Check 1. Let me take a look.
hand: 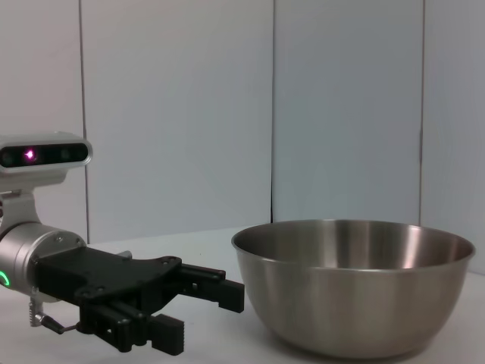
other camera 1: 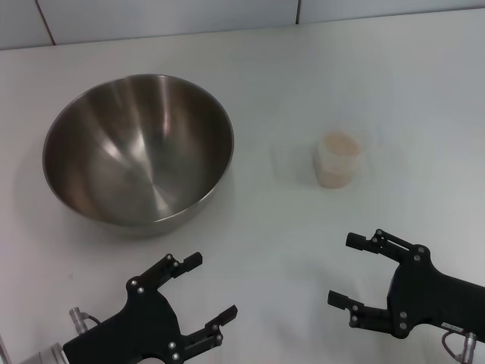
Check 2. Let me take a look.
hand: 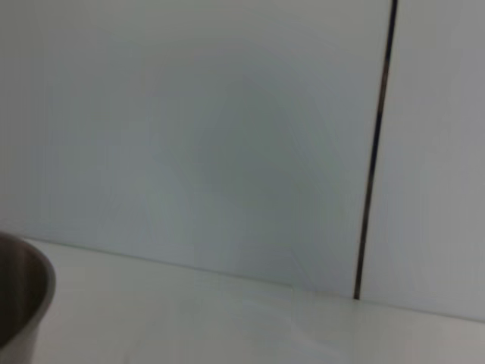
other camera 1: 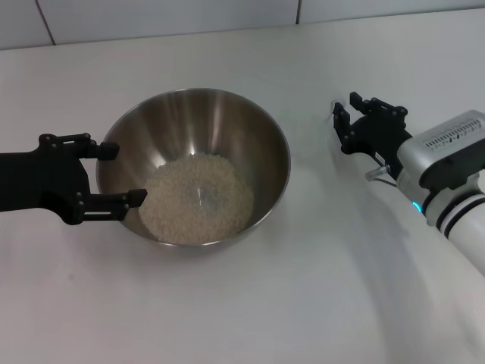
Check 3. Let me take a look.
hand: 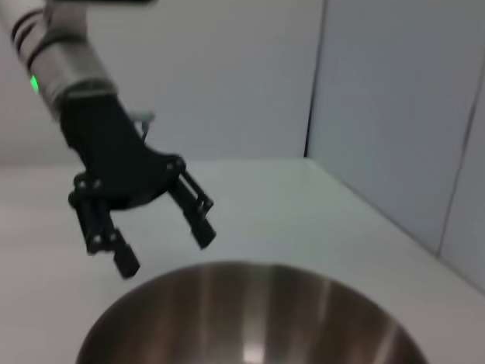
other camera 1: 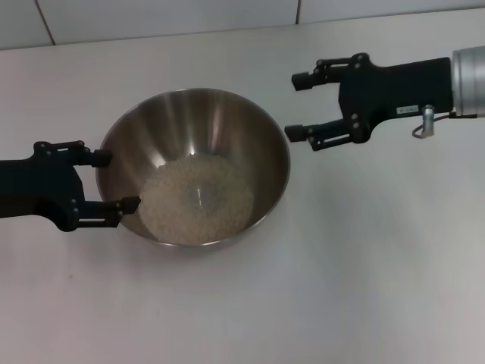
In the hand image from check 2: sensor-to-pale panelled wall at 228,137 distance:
40.8 cm
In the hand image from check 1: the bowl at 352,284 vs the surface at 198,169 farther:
The surface at 198,169
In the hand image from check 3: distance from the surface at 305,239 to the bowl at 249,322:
24.9 cm
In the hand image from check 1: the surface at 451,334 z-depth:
44.6 cm
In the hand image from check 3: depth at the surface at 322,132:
87.7 cm
